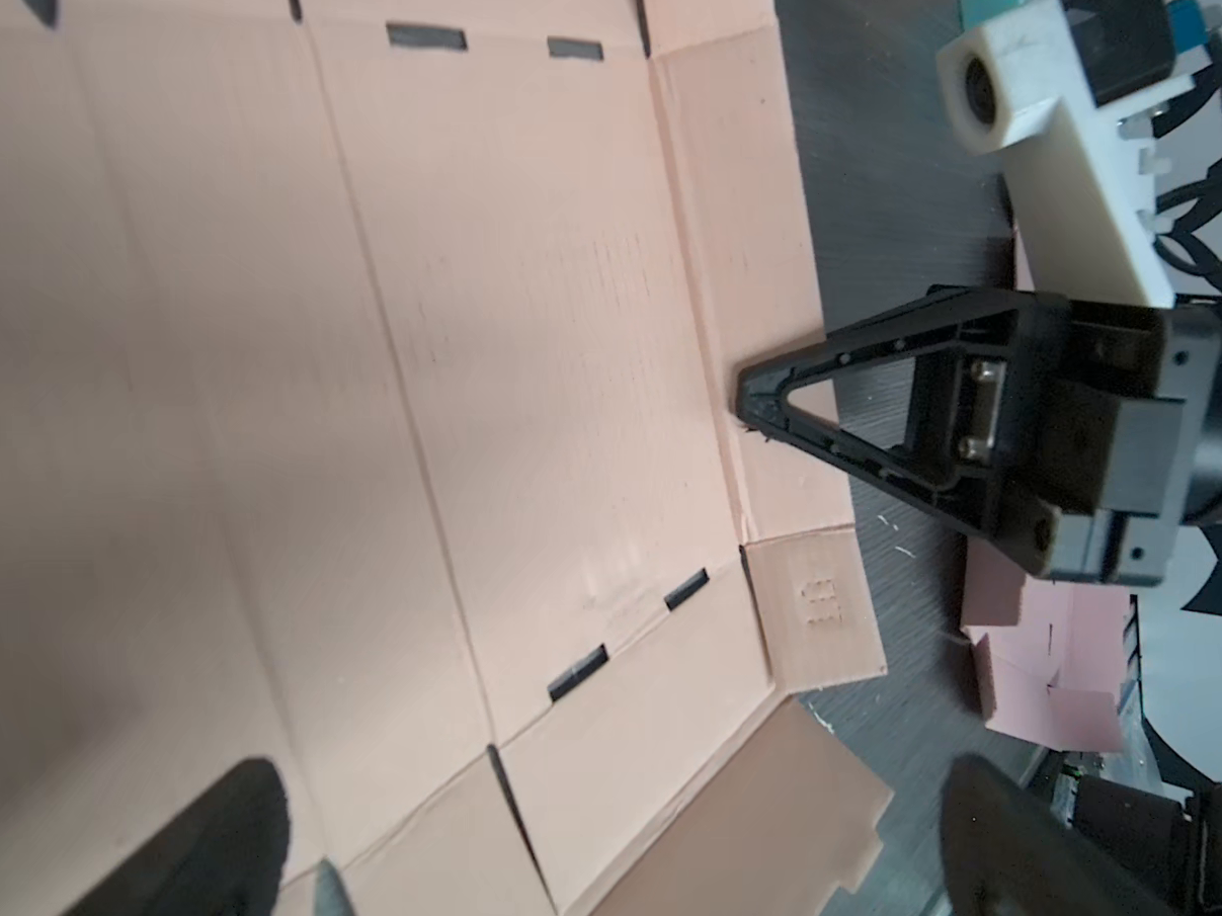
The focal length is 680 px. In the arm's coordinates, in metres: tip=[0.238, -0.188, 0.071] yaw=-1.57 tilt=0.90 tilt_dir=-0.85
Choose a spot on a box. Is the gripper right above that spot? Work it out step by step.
Box: at (239, 360)
Spot straight below the gripper: (388, 696)
Offset right in the image ≈ -0.030 m
Offset up in the image ≈ 0.062 m
Image right, in the arm's axes = (cos(yaw), sin(yaw)) = (cos(-1.57), sin(-1.57)) = (0.001, -1.000)
Image up, in the arm's axes = (-sin(yaw), cos(yaw)) = (1.000, 0.001)
Move = offset right × image right + offset up × image up = -0.030 × (0.001, -1.000) + 0.062 × (1.000, 0.001) = (0.062, 0.030) m
Target = tip + move = (0.238, -0.188) + (0.062, 0.030) = (0.300, -0.158) m
Length of the move = √(0.062² + 0.030²) = 0.069 m
Lined up (within 0.02 m)? 0.069 ≥ 0.02, so no
